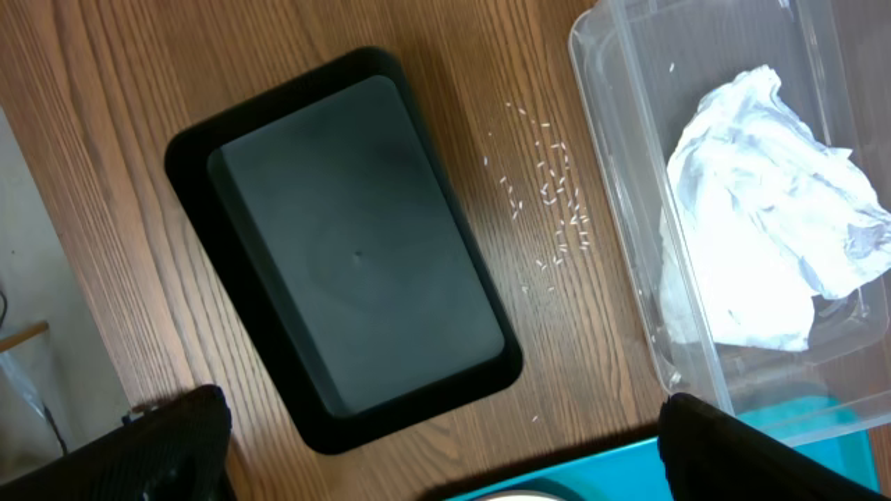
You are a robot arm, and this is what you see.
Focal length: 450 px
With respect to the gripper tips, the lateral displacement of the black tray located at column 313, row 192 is eleven centimetres left.
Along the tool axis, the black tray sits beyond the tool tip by twenty-eight centimetres.
